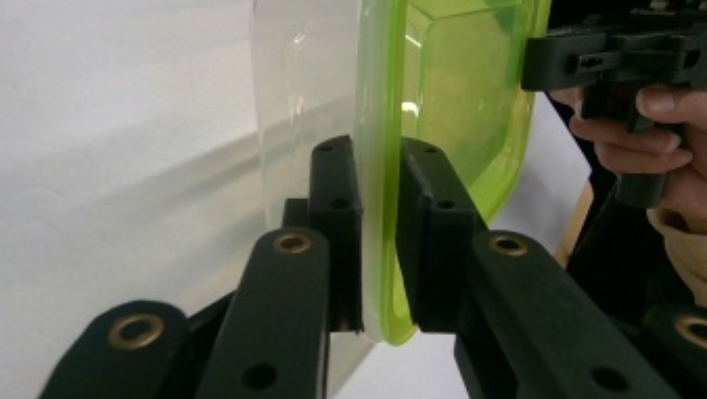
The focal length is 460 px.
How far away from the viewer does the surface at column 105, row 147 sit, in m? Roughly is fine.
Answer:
0.14 m
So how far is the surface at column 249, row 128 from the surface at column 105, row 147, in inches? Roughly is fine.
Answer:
2 in
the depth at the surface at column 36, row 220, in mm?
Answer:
124 mm
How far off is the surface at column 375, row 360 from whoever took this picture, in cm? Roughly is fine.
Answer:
18 cm
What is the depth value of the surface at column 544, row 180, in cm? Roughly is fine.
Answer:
38 cm
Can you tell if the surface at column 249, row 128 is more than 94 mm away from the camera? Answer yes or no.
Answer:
yes
